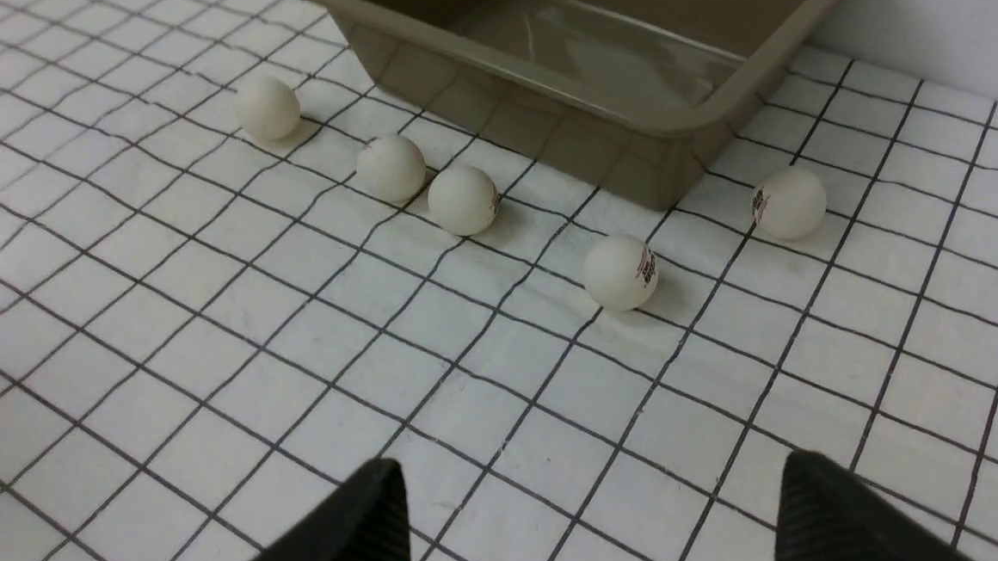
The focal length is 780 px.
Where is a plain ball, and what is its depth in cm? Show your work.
Pixel: (621, 263)
Opposite edges: (620, 235), (620, 311)
Apparent size = 311 - 235 = 76 px
Physical size: about 3.9 cm
Depth = focal length * physical size / apparent size = 780 * 3.9 / 76 = 40.0 cm
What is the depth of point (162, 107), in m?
0.546
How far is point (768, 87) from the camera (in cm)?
50.4
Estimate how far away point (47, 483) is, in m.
0.366
